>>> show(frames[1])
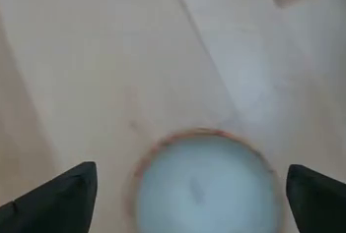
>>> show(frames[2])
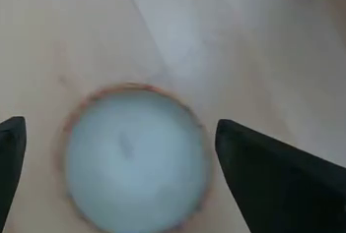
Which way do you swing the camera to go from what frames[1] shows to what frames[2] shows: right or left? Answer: right
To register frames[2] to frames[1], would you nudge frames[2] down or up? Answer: down
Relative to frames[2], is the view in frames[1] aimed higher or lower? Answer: higher
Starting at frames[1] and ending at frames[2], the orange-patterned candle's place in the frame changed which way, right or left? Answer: left
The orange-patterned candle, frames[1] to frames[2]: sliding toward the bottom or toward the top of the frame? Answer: toward the top
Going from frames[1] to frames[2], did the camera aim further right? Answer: yes
